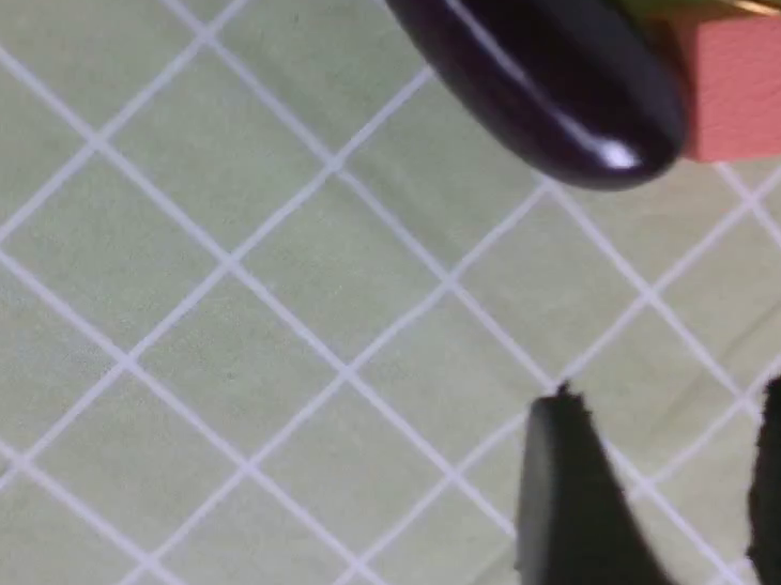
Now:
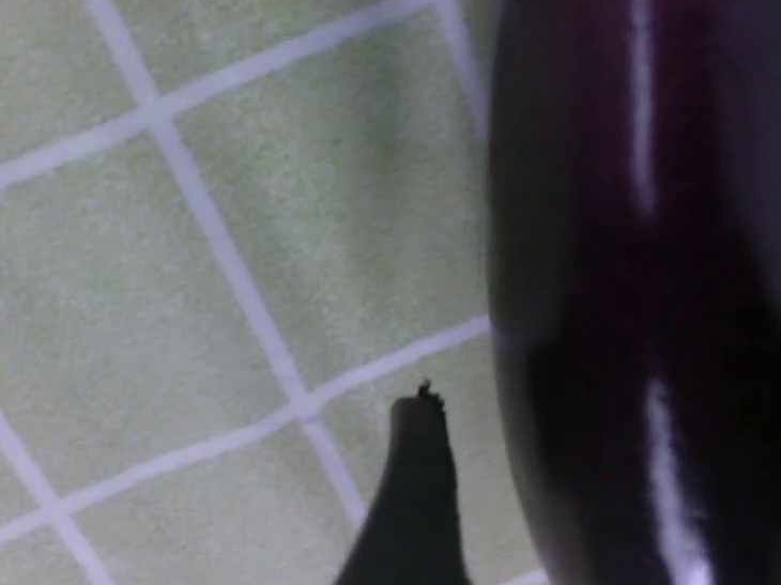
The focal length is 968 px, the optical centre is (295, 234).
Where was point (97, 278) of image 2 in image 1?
[217, 139]
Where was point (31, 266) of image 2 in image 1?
[184, 143]
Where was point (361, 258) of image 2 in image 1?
[343, 85]
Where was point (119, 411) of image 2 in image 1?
[251, 207]
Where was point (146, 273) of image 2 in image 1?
[239, 129]
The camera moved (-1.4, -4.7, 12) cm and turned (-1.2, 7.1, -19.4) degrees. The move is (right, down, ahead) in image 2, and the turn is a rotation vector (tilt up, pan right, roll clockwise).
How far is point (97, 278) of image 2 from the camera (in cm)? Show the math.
Same point in image 1: (217, 139)
Lens distortion: small
Without the rotation = (217, 139) rotated by (1.2, -7.1, 19.4) degrees = (137, 76)
Disparity in y = 76 - 278 = -202 px
Pixels from centre = 76 - 234 = -158 px
Depth = (focal length × move down - pixels from centre × move ahead) / disparity = (968 × (-4.7) - (-158) × 12) / (-202) = (-4549.6 - (-1896)) / (-202) = -2653.6 / (-202) = 13.1 cm
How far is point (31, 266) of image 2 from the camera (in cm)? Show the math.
Same point in image 1: (184, 143)
Lens distortion: small
Without the rotation = (184, 143) rotated by (1.2, -7.1, 19.4) degrees = (103, 68)
Disparity in y = 68 - 266 = -198 px
Pixels from centre = 68 - 234 = -166 px
Depth = (focal length × move down - pixels from centre × move ahead) / disparity = (968 × (-4.7) - (-166) × 12) / (-198) = (-4549.6 - (-1992)) / (-198) = -2557.6 / (-198) = 12.9 cm
